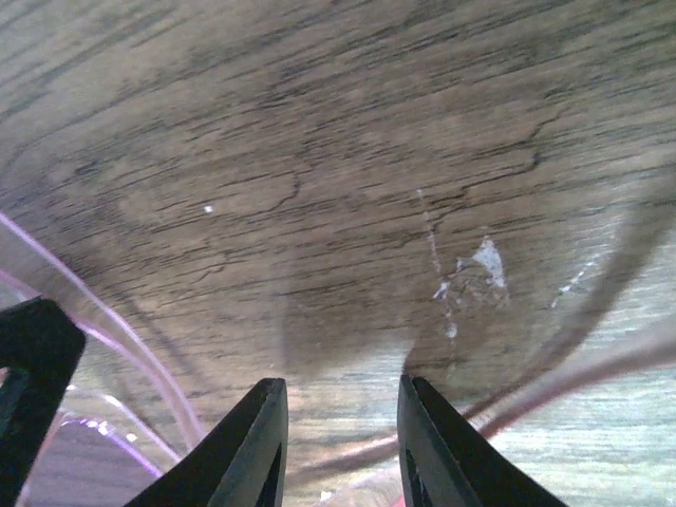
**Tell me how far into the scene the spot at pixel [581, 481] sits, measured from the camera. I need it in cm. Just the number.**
9.4

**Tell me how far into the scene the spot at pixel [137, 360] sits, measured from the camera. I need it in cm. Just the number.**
11.8

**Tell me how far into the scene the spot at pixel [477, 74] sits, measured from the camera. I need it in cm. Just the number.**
6.9

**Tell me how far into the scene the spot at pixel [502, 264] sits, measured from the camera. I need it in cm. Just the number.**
8.0

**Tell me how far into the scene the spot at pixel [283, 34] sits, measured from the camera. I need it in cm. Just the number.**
7.4

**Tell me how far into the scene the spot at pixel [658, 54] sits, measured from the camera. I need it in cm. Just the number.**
6.1

